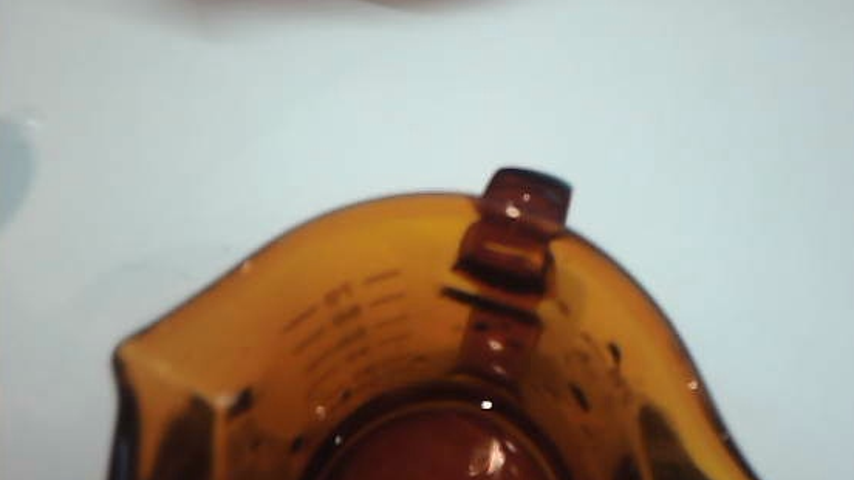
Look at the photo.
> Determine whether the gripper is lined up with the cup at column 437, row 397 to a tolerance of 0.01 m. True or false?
False.
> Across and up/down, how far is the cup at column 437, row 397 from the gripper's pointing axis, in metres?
Left by 0.001 m, then down by 0.021 m.
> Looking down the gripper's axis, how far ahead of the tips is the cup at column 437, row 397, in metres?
0.021 m.
